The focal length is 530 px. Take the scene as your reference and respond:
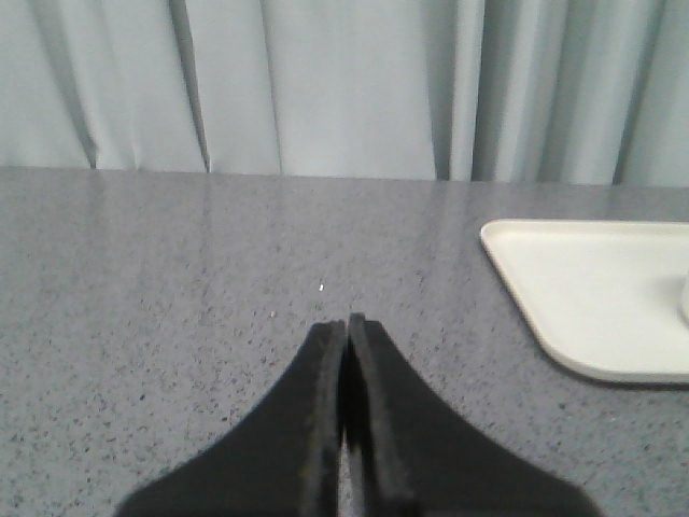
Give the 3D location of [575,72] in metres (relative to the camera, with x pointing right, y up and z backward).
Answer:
(0.271, 0.191, -0.627)

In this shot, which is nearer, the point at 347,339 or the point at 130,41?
the point at 347,339

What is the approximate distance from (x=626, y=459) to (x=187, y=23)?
55.3 centimetres

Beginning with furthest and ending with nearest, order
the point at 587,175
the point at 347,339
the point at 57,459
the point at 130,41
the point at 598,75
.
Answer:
the point at 587,175 → the point at 598,75 → the point at 130,41 → the point at 57,459 → the point at 347,339

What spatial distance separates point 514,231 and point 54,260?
393 mm

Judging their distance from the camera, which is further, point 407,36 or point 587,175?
point 587,175

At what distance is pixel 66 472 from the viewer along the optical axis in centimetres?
23.6

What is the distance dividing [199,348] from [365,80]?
38.2cm

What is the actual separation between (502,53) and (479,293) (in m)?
0.336

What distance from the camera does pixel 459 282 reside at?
1.322ft

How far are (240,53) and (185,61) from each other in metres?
0.066

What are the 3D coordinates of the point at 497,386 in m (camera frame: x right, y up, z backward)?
(0.085, -0.084, -0.295)

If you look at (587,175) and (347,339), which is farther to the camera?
(587,175)

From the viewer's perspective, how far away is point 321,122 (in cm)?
61.7

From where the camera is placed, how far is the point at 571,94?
636 millimetres

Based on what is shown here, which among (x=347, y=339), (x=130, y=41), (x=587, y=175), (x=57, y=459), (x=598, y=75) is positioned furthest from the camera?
(x=587, y=175)

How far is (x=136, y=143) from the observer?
0.624m

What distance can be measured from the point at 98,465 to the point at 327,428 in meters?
0.209

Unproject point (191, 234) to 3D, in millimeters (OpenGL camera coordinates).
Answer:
(-139, 0, -476)

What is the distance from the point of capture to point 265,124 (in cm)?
61.4

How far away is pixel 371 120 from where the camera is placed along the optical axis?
0.615m

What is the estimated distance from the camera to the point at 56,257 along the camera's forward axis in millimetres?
428

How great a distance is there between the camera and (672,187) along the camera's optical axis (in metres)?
0.630
